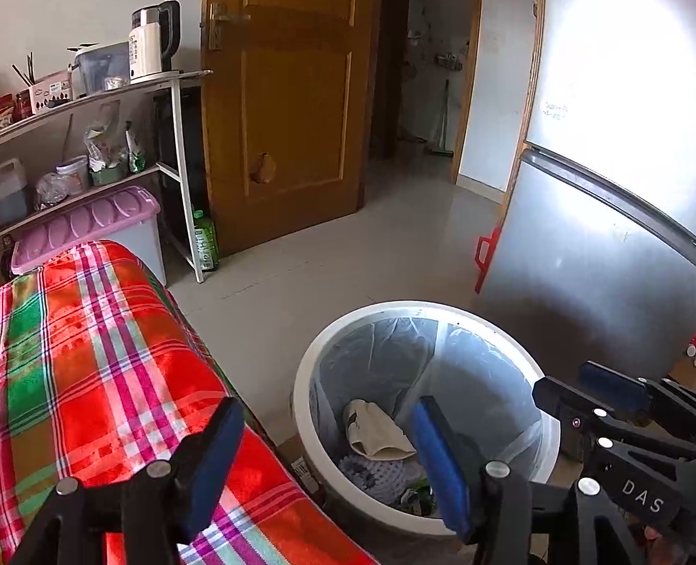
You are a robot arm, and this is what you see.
Determine the distance from point (281,249) to point (566,172). I need it in meters. Round it. 1.07 metres
Could you estimate how far point (547,278) is from the camera? I need it in meters. Round it. 0.58 metres
From this vantage point, how far off is point (67,266)? I need it in meters. Round it. 0.28 metres
Going by depth from the camera, is point (566,172) the nearer one relative to point (51,295)? Reply YES or NO. NO
How far is it from point (51,295) over to point (411,191)? I need it in meters. Round it. 2.08 metres
